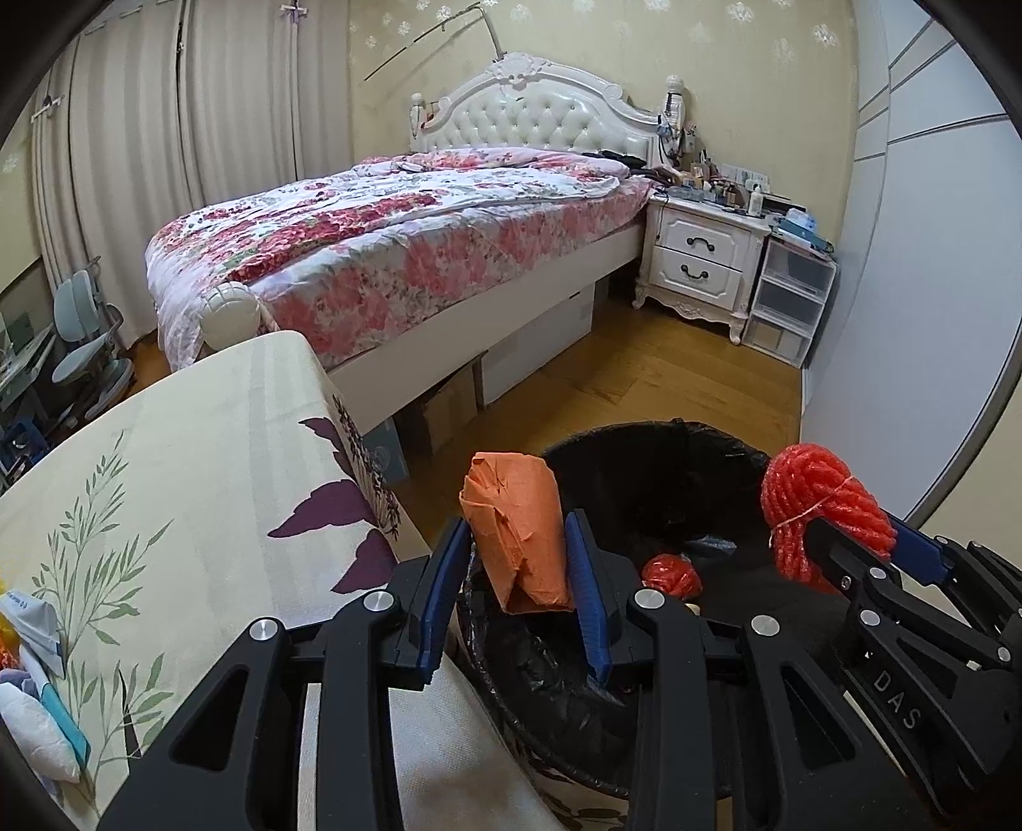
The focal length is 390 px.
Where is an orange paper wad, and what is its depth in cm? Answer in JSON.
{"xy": [509, 495], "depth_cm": 11.5}
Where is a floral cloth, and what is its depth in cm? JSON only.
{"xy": [349, 257], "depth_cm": 55.0}
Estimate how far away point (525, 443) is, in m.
1.069
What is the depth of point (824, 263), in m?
1.087
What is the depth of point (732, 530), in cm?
29.8
